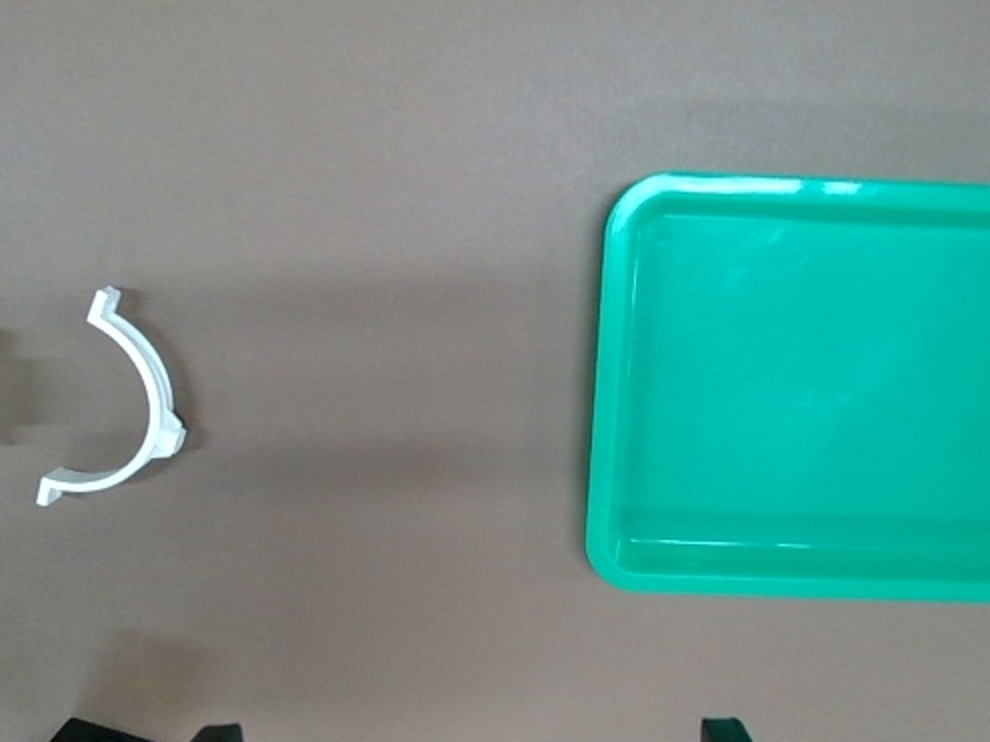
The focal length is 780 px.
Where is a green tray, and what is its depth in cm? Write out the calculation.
Pixel: (879, 391)
Endpoints: (865, 599), (882, 182)
Size in the image = √((882 − 865)² + (599 − 182)²) = 417 px
True size ≈ 26.8 cm
Depth = focal length × true size ÷ size in the image = 780 × 26.8 ÷ 417 = 50.1 cm
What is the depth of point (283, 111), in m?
0.449
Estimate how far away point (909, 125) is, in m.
0.451
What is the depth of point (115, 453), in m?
0.513
